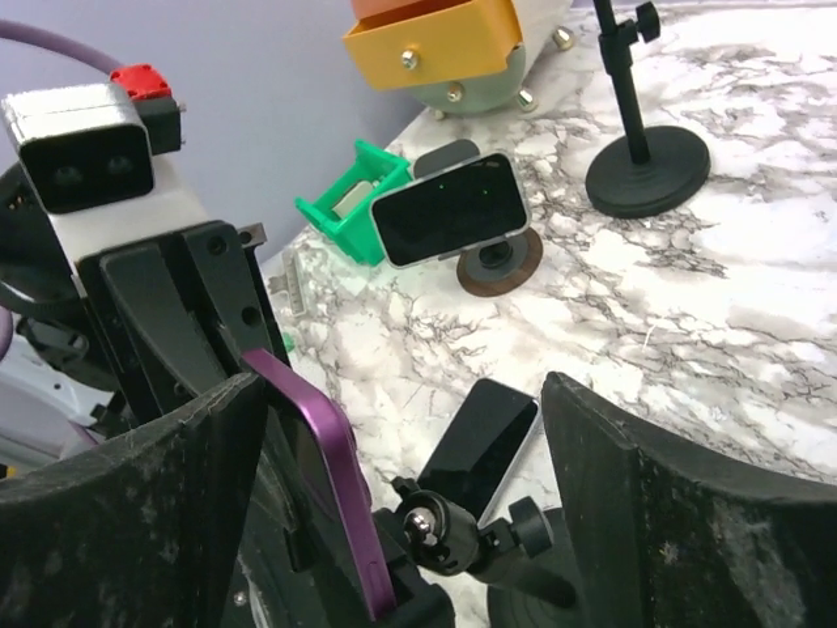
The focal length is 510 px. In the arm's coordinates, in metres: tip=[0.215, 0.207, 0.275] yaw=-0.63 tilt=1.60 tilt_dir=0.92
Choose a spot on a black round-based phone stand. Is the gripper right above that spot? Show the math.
Black round-based phone stand: at (513, 609)
Spot straight below the gripper: (529, 510)
Error right in the picture ≈ -0.065 m
Error up in the picture ≈ -0.002 m
Picture right, in the arm's axes = (cos(yaw), sin(yaw)) = (cos(-0.63), sin(-0.63)) = (0.808, -0.589)
Picture up, in the arm's axes = (-sin(yaw), cos(yaw)) = (0.589, 0.808)
Move = error right * picture right + error up * picture up = -0.065 * (0.808, -0.589) + (-0.002) * (0.589, 0.808) = (-0.054, 0.037) m
New position = tip + move = (0.215, 0.207) + (-0.054, 0.037) = (0.161, 0.244) m
Length of the move = sqrt((-0.054)^2 + 0.037^2) = 0.065 m
Lined up (within 0.02 m)? 0.065 >= 0.02, so no
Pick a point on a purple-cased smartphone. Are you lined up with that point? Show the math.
Purple-cased smartphone: at (323, 448)
Spot straight below the gripper: (529, 510)
Error right in the picture ≈ -0.007 m
Error up in the picture ≈ -0.029 m (measured in the arm's xy plane; from this camera angle, the point appears above the landing spot)
Picture right, in the arm's axes = (cos(yaw), sin(yaw)) = (cos(-0.63), sin(-0.63)) = (0.808, -0.589)
Picture up, in the arm's axes = (-sin(yaw), cos(yaw)) = (0.589, 0.808)
Move = error right * picture right + error up * picture up = -0.007 * (0.808, -0.589) + (-0.029) * (0.589, 0.808) = (-0.023, -0.019) m
New position = tip + move = (0.215, 0.207) + (-0.023, -0.019) = (0.192, 0.188) m
Length of the move = sqrt((-0.023)^2 + (-0.019)^2) = 0.030 m
Lined up (within 0.02 m)? 0.030 >= 0.02, so no
